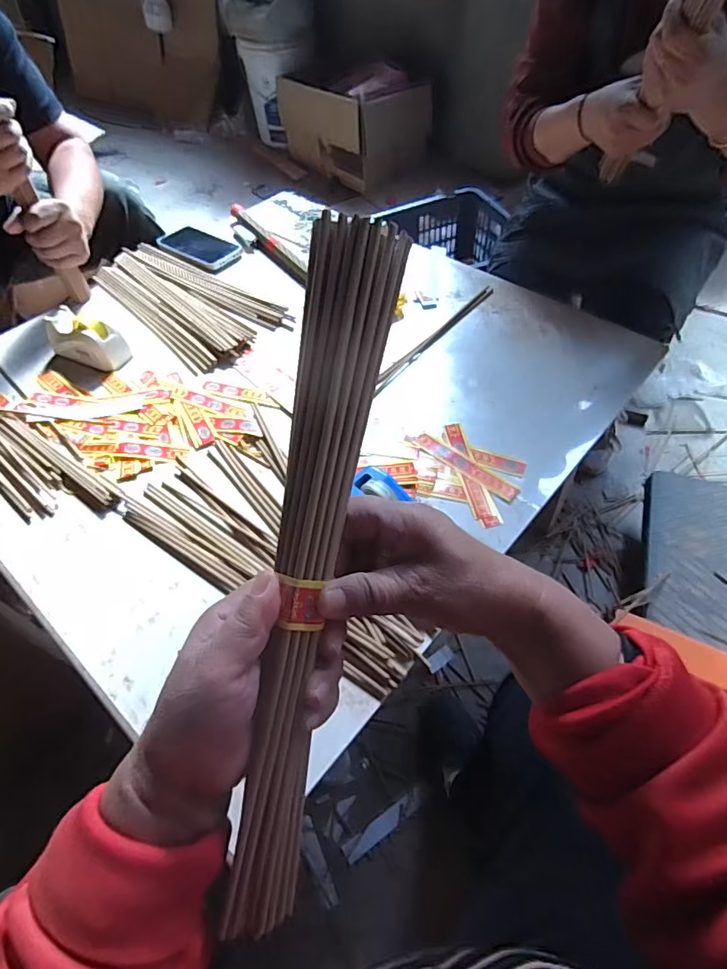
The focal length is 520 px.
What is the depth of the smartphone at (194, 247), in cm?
92.6
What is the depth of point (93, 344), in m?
0.72
